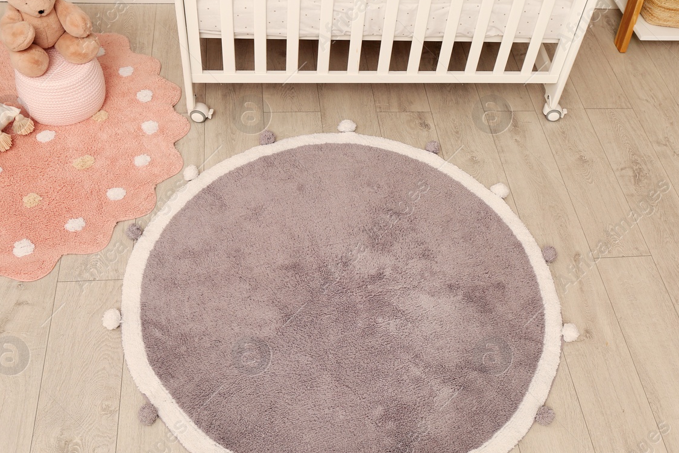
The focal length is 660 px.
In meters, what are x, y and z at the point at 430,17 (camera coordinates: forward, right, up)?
(1.95, 0.27, 0.62)

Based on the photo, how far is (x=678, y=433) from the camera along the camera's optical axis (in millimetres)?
1574

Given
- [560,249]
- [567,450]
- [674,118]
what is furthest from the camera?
[674,118]

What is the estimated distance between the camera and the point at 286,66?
2140 mm

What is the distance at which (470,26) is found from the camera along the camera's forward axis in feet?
6.47

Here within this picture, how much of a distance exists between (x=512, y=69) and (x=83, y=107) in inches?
57.4

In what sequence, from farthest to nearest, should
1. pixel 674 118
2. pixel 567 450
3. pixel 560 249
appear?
pixel 674 118, pixel 560 249, pixel 567 450

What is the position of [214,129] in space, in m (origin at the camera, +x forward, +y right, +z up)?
(2.11, -0.40, 0.31)

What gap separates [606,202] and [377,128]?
0.76 m

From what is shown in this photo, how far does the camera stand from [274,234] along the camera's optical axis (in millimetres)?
1862

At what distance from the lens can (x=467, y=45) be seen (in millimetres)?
2454

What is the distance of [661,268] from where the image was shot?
1.87m

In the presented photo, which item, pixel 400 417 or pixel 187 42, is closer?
pixel 400 417

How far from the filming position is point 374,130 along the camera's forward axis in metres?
2.14

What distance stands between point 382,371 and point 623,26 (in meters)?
1.69

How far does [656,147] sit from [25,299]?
1.98m

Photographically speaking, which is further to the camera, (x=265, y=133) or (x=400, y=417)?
(x=265, y=133)

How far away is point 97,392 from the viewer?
1.57 m

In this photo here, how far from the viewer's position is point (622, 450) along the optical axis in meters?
1.54

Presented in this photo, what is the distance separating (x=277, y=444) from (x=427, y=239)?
708mm

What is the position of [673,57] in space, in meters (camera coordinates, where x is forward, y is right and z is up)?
(2.49, 1.29, 0.65)

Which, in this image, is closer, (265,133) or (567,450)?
(567,450)

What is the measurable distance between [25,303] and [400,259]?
0.98 metres
